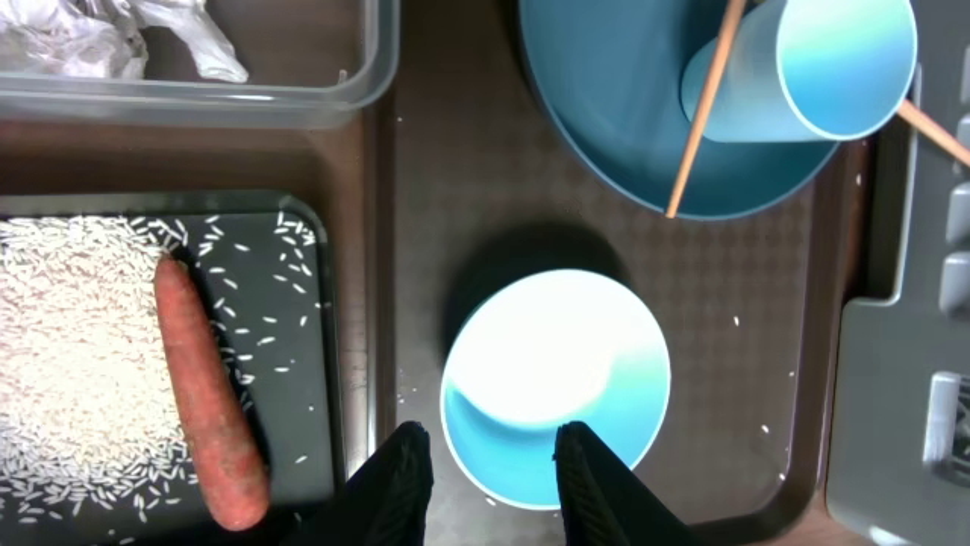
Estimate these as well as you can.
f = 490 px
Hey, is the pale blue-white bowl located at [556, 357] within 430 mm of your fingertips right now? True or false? true
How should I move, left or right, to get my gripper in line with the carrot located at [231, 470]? My answer: left.
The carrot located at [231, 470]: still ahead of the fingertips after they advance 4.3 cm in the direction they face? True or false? true
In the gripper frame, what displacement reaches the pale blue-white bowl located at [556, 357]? Shift 39 mm right, 94 mm down and 161 mm forward.
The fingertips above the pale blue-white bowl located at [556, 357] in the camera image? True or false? False.
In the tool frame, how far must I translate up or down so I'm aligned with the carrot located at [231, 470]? In the tool frame, the vertical correction needed to align with the carrot located at [231, 470] is 107 mm down.
